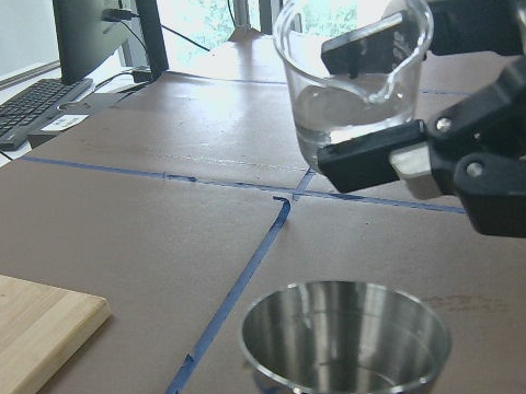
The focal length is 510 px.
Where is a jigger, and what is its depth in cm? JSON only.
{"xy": [346, 367], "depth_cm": 20.4}
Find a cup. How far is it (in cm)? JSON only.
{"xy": [351, 71], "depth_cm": 17.3}
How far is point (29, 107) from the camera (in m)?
1.140
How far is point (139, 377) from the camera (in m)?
0.359
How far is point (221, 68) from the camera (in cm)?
105.1
